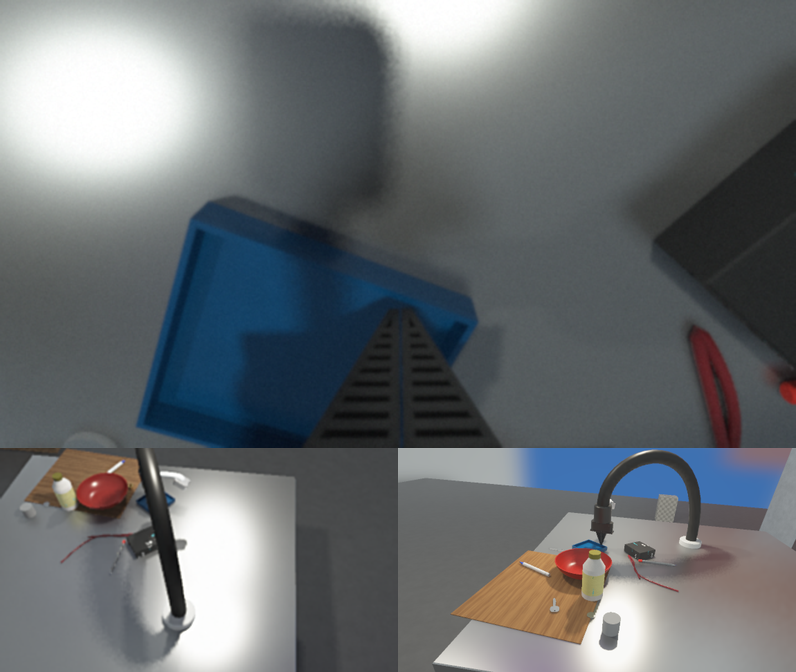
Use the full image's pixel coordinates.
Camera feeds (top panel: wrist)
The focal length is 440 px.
Taking depth into account, point [390, 85] and point [273, 334] are 10.0 centimetres apart.
Looking through the camera, point [224, 349] is about 16.9 centimetres away.
From the viewpoint of this photo, the tray near [275, 332] is 16.6 centimetres away.
Straight-line distance, the tray near [275, 332] to point [153, 84]: 9.3 centimetres.
From the lens, point [273, 334] is about 16.6 centimetres away.
Point [780, 92] is at a depth of 13.5 centimetres.
